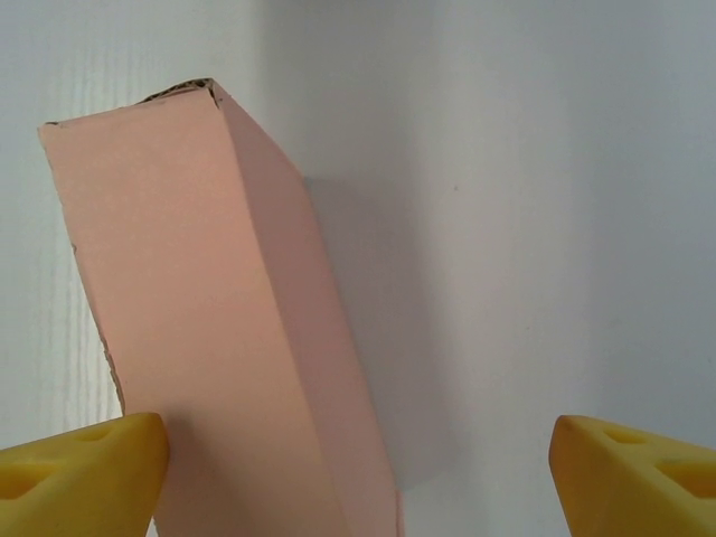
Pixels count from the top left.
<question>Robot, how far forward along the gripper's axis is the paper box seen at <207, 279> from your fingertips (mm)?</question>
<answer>16 mm</answer>
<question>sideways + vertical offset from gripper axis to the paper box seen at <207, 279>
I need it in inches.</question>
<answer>1.3 in to the left, 1.2 in up</answer>
